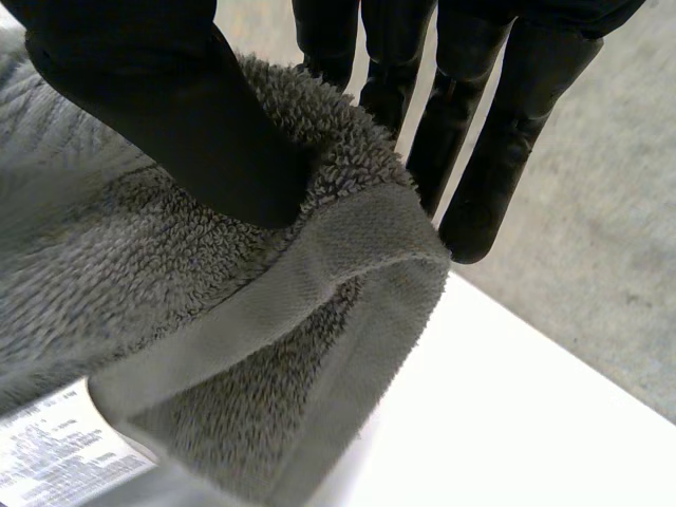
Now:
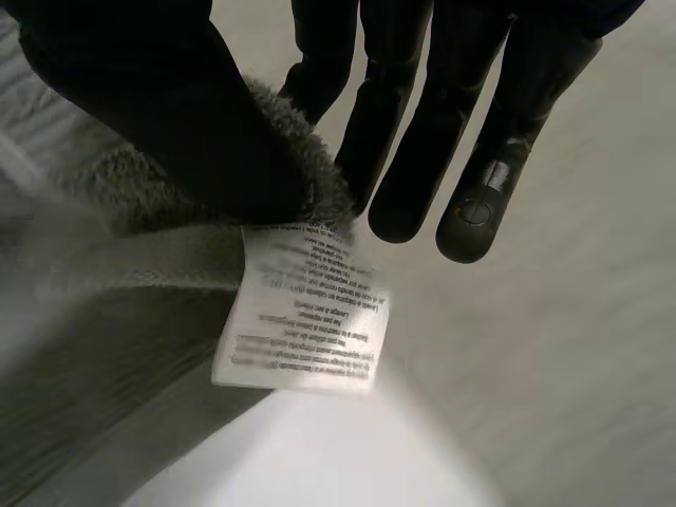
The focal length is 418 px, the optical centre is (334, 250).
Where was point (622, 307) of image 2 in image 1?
out of view
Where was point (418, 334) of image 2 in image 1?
[611, 267]
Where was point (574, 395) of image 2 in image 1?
out of view
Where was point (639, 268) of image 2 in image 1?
out of view
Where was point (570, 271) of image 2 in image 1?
out of view
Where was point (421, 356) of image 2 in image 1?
[621, 292]
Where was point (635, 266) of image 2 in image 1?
out of view
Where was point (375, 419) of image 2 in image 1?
[583, 372]
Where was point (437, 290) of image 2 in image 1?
[625, 212]
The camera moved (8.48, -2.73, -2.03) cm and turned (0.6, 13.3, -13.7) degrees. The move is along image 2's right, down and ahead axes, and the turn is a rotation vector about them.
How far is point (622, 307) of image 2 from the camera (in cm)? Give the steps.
Same point in image 1: out of view, so can't triangulate
Estimated depth ≈ 52.9 cm
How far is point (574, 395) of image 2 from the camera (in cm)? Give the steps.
Same point in image 1: out of view, so can't triangulate
Estimated depth ≈ 55.9 cm
